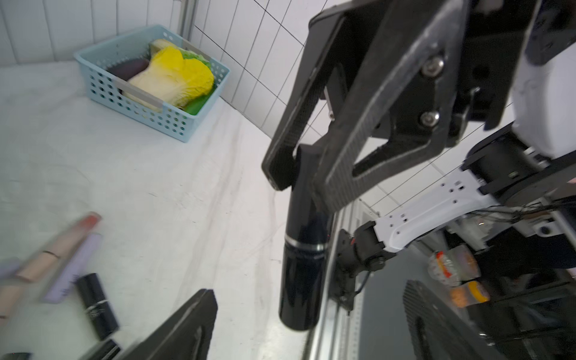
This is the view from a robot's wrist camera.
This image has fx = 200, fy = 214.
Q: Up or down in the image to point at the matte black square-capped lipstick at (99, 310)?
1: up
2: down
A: 2
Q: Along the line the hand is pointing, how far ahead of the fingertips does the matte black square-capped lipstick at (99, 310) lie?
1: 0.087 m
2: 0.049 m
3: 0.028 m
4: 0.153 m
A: 1
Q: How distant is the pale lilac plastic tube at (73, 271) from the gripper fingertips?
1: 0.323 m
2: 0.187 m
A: 1
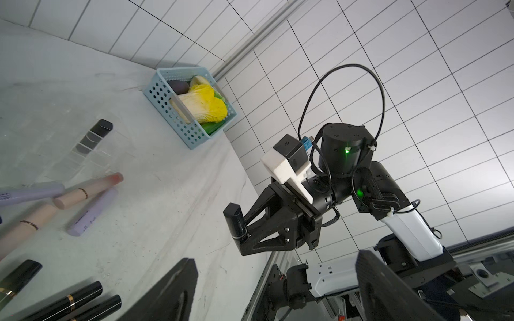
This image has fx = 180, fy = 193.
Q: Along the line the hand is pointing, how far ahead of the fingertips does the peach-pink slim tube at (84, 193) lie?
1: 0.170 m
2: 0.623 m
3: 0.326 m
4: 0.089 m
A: 1
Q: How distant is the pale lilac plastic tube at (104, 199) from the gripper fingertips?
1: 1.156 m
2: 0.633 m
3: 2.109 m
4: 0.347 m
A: 4
